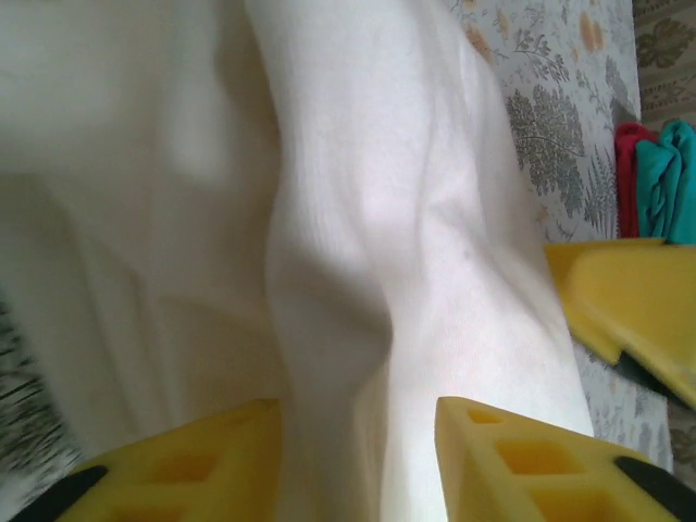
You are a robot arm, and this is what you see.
viewer distance to pixel (x=483, y=57): 252 mm
distance camera to pixel (x=19, y=324): 92 mm
pixel (x=132, y=170) range from camera: 110 mm
distance from pixel (x=132, y=170) to pixel (x=332, y=266): 59 mm
farther object (pixel (x=636, y=153) | pixel (x=676, y=19)): pixel (x=676, y=19)
closest between pixel (x=614, y=20) and pixel (x=332, y=266): pixel (x=332, y=266)
range pixel (x=19, y=324) to pixel (x=483, y=57): 259 mm
